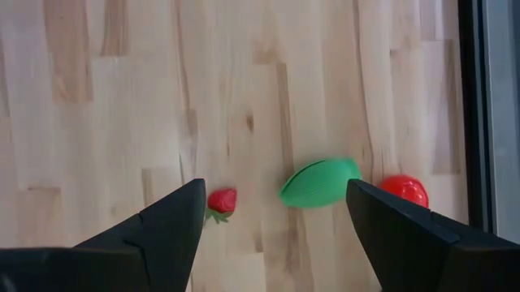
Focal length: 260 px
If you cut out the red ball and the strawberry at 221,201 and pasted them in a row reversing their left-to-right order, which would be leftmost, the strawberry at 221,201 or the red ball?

the red ball

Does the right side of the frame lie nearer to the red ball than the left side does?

yes

